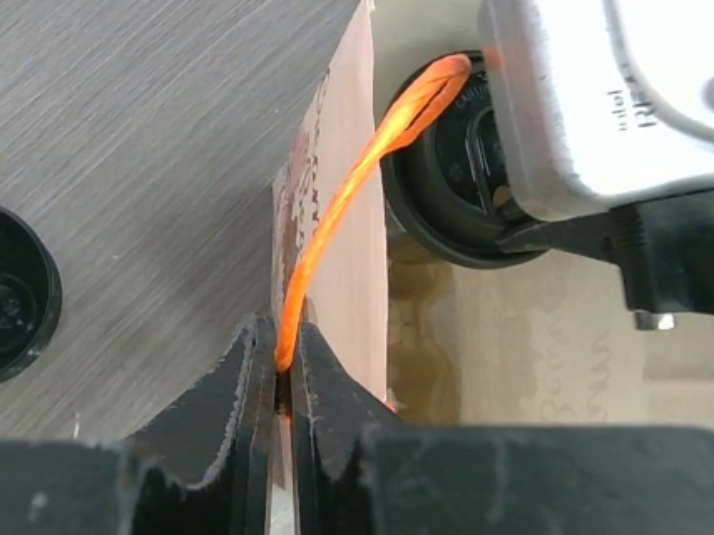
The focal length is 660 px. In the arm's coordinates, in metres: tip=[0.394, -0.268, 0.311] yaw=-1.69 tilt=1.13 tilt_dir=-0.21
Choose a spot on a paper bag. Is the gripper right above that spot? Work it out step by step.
Paper bag: at (417, 355)
Going straight down, the gripper lands at: (201, 385)
Offset right in the image ≈ 0.137 m
Offset up in the image ≈ 0.019 m
Image right, in the arm's axes = (cos(yaw), sin(yaw)) = (cos(-1.69), sin(-1.69)) = (-0.119, -0.993)
Image up, in the arm's axes = (-sin(yaw), cos(yaw)) = (0.993, -0.119)
Move = offset right * image right + offset up * image up = 0.137 * (-0.119, -0.993) + 0.019 * (0.993, -0.119) = (0.003, -0.138) m
Goal = tip + move = (0.394, -0.268) + (0.003, -0.138) = (0.397, -0.406) m
Distance to move = sqrt(0.003^2 + (-0.138)^2) = 0.138 m
Lined up (within 0.02 m)? 0.138 >= 0.02, so no
